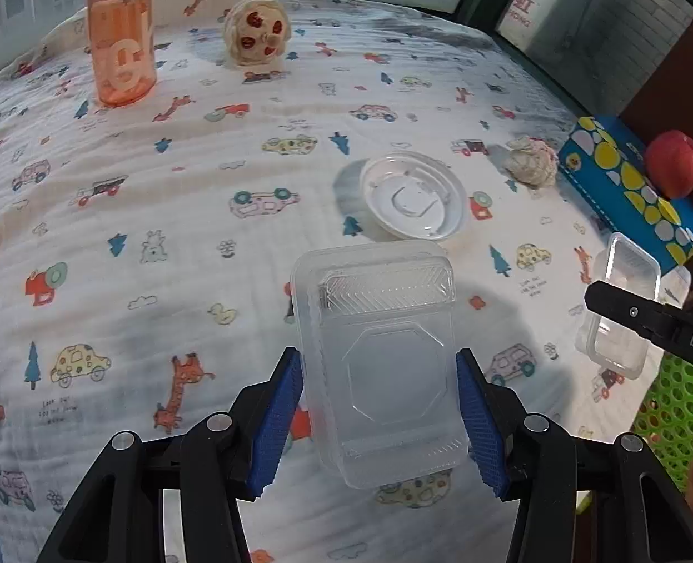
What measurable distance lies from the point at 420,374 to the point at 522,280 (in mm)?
182

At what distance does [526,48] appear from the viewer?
74.7cm

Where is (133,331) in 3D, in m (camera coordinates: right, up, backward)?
(-0.137, -0.033, -0.187)

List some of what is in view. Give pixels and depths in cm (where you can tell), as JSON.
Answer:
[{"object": "crumpled paper ball", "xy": [532, 163], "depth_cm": 31.7}, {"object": "orange bottle", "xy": [118, 16]}, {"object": "green basket", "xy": [671, 410]}, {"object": "small plush toy", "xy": [257, 30], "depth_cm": 29.9}, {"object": "clear rectangular plastic container", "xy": [382, 355]}, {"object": "round clear lid", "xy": [413, 197]}]

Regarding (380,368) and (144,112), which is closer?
(380,368)

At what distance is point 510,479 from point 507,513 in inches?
6.66

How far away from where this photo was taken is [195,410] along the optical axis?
17.5 centimetres

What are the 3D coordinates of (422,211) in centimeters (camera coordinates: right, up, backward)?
(6.3, 5.9, -27.7)

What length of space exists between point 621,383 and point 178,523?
1.197ft

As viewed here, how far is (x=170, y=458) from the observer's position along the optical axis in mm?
70

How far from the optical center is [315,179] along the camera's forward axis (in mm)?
276

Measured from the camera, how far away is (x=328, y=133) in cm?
31.0

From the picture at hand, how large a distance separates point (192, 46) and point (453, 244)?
42.9 cm

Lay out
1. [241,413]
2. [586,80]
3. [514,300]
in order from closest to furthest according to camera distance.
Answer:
[241,413], [514,300], [586,80]

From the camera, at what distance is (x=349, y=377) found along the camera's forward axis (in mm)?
139

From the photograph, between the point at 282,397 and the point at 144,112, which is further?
the point at 144,112

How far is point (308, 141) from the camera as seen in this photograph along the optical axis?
0.978 ft

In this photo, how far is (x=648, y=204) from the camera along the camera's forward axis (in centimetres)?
27.8
